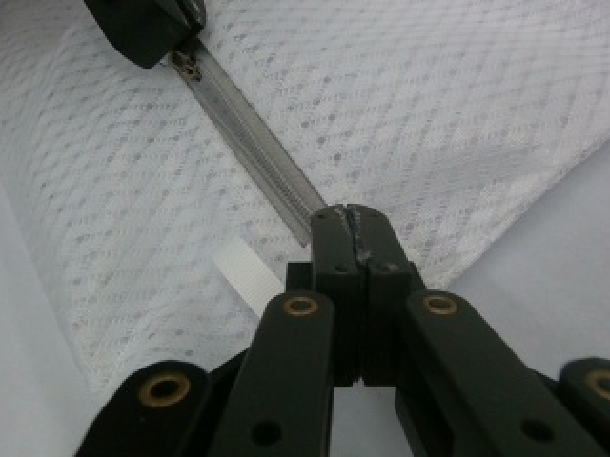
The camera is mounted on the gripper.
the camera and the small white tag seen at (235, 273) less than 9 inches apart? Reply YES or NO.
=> YES
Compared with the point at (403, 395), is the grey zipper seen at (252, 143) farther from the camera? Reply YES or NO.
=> YES
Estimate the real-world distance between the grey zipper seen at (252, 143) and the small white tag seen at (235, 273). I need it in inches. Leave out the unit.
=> 1.8
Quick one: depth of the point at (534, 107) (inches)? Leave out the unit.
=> 4.7
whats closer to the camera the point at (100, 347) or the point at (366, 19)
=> point at (100, 347)
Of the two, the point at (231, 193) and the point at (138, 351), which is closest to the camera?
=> point at (138, 351)
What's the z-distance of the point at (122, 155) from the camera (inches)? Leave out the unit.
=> 5.8
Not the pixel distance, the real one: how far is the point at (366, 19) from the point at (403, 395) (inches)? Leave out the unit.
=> 5.2
